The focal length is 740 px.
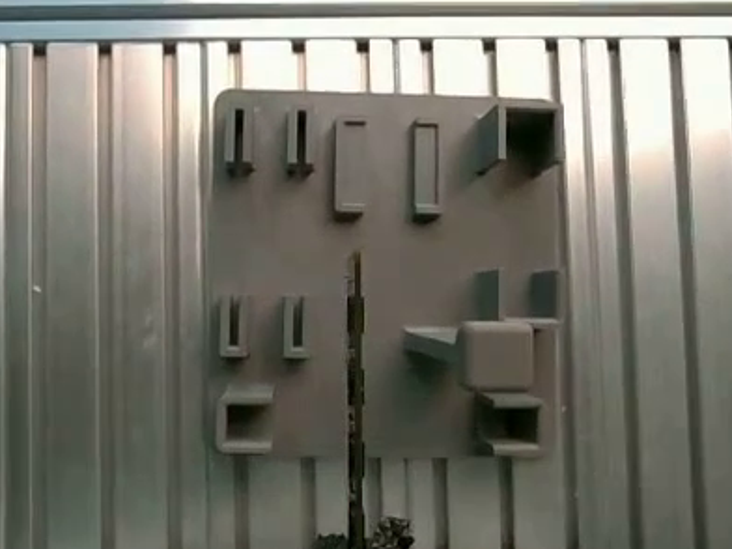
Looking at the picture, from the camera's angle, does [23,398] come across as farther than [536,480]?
No

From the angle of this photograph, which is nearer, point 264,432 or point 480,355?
point 480,355

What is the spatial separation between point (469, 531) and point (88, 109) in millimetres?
341

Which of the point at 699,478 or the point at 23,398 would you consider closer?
the point at 23,398

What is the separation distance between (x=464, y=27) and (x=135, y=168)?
0.220m

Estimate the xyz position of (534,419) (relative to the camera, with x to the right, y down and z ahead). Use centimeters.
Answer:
(9.1, 7.9, 41.4)

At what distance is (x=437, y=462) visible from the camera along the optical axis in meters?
0.450

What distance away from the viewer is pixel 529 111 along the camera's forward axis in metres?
0.419

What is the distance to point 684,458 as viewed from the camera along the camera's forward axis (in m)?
0.465

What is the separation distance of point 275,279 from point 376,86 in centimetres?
13.3

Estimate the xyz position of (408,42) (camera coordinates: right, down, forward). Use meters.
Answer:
(0.025, -0.144, 0.457)

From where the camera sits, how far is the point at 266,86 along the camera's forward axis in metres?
0.445

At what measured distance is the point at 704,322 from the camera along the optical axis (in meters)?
0.470

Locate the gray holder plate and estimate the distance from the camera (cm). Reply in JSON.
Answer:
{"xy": [394, 269], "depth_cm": 44.3}

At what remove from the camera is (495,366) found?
12.10 inches

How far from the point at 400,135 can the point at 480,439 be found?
184 millimetres

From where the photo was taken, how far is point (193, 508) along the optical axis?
42.8 centimetres

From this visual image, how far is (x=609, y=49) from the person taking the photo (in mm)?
480
